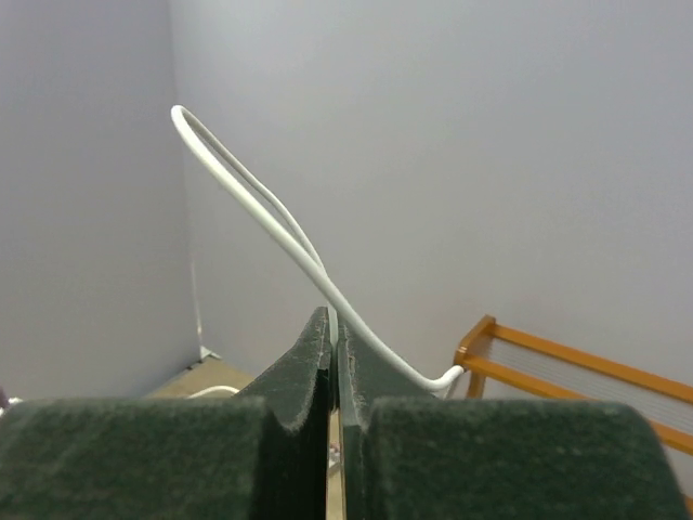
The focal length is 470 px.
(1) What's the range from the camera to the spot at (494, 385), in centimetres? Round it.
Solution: 65 cm
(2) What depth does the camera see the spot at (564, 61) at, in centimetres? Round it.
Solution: 51 cm
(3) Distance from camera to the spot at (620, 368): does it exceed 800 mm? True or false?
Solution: false
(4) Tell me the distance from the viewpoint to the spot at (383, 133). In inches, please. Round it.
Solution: 26 in
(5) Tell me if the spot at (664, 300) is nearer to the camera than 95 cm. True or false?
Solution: true
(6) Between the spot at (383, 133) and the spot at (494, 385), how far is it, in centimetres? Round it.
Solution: 38 cm
